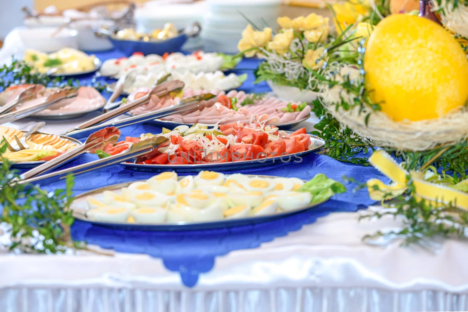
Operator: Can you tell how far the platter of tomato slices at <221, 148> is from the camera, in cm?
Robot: 124.2
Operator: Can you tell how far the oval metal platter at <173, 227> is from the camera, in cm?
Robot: 99.7
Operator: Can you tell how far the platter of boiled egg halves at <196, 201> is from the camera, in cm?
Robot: 101.4
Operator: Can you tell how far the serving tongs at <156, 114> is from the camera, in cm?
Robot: 143.1
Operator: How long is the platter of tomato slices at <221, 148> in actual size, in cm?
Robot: 37.7
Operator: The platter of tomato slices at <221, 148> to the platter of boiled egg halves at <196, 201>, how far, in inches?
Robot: 9.5
